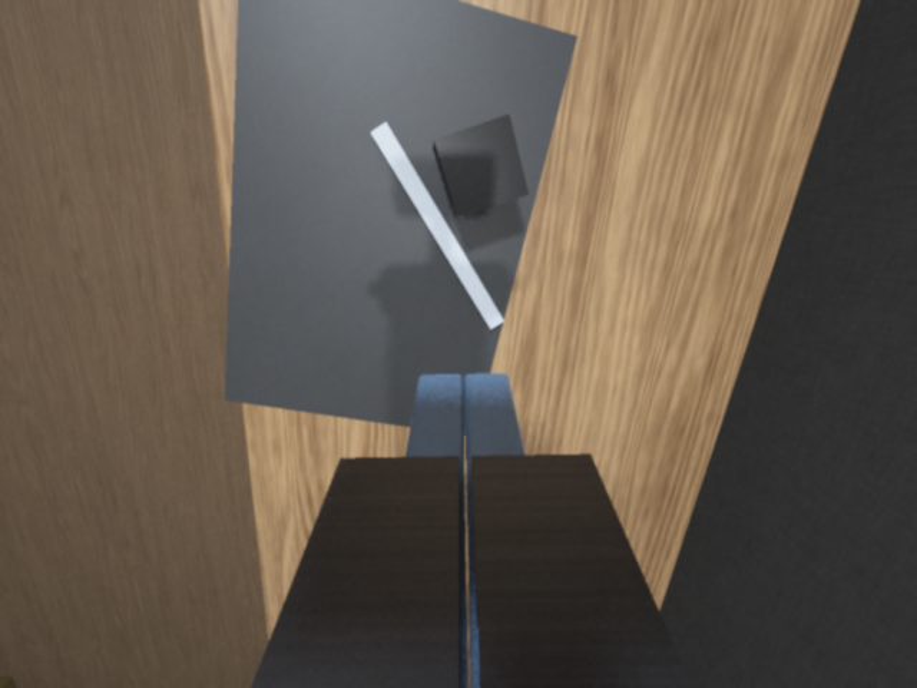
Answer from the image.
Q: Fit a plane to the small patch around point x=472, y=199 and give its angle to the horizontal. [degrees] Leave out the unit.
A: 0
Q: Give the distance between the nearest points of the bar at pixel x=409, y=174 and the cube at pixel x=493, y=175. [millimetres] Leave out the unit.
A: 9
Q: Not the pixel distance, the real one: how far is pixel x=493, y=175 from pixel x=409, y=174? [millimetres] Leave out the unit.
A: 80
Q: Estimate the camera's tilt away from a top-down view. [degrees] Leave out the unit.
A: 20
